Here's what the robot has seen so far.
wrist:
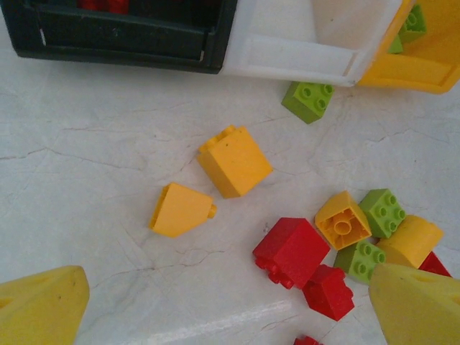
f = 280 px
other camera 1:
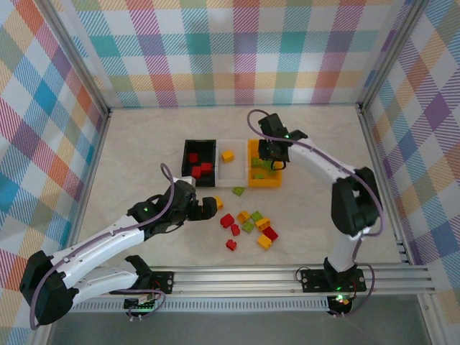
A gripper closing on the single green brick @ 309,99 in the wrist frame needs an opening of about 35 mm.
